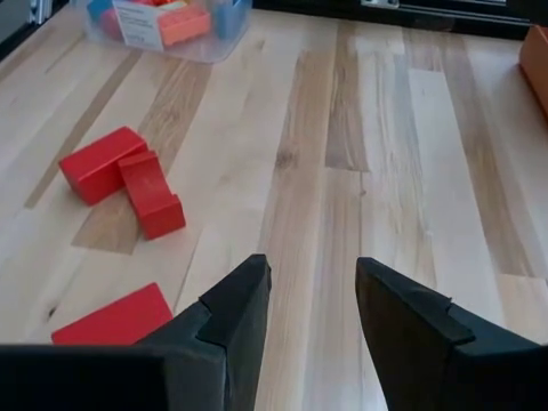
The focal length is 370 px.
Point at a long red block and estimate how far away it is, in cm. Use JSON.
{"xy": [155, 203], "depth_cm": 26.4}
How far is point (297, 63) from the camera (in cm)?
43.2
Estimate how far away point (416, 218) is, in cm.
29.9
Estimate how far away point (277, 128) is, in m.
0.359
